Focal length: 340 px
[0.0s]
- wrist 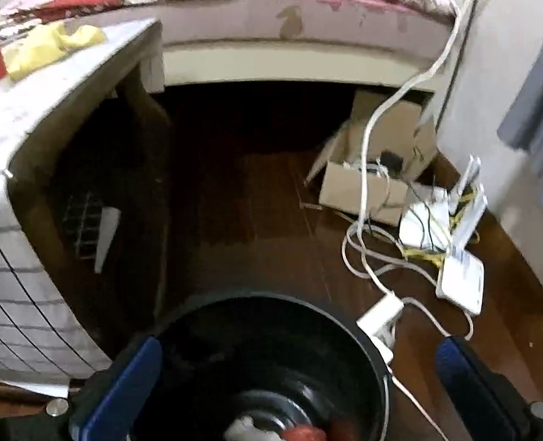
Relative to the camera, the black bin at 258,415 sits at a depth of 42.7 cm.
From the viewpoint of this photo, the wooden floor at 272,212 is 78.2 cm away.
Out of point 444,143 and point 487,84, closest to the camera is point 487,84.
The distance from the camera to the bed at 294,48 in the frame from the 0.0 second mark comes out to 68.1 cm.
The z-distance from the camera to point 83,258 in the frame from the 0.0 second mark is 54.9 cm.
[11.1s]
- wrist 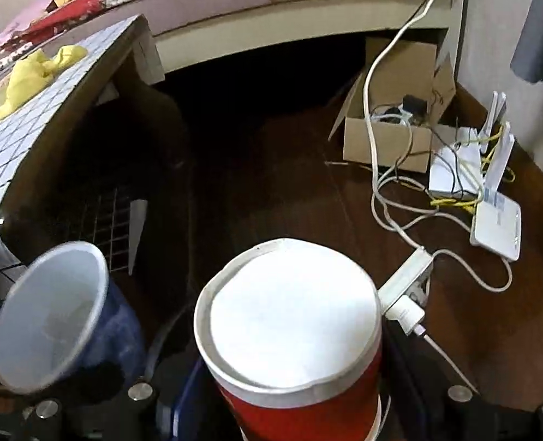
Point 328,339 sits 8.0 cm from the camera.
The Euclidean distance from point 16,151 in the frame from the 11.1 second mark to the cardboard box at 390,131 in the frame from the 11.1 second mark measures 65.6 cm.
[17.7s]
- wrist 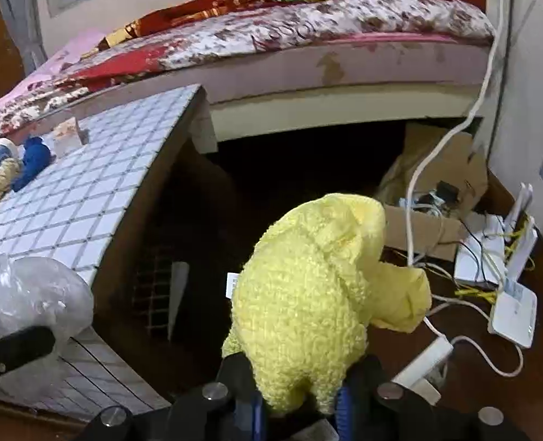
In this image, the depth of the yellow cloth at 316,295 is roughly 8.9 cm.
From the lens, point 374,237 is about 11.6 cm away.
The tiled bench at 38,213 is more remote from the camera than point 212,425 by 28.8 cm.
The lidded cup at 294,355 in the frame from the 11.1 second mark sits 7.8 cm from the camera.
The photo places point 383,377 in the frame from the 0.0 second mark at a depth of 26.3 cm.
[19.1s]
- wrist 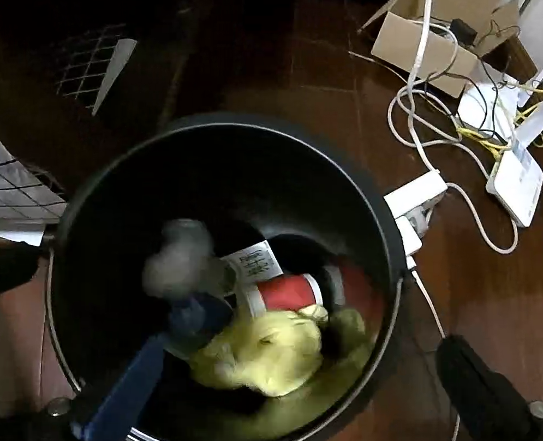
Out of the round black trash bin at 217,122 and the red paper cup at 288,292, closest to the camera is the round black trash bin.
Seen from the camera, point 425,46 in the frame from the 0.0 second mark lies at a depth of 69.4 cm.
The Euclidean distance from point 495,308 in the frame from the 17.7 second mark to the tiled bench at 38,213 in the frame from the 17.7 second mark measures 79.0 cm.
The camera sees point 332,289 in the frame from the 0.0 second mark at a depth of 62.9 cm.
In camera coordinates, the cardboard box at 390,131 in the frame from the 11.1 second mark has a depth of 66.3 cm.
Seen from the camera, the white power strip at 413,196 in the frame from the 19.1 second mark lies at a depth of 40.8 cm.
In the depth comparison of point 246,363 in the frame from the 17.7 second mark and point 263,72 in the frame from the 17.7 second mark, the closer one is point 246,363 in the frame from the 17.7 second mark.
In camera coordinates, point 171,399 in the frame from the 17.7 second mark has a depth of 32.3 cm.
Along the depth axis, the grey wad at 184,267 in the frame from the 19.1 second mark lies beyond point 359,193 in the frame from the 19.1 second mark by 8.5 cm.
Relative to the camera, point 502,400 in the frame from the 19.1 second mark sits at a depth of 6.2 cm.
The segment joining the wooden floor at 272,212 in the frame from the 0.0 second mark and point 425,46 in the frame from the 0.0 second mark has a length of 57.2 cm.
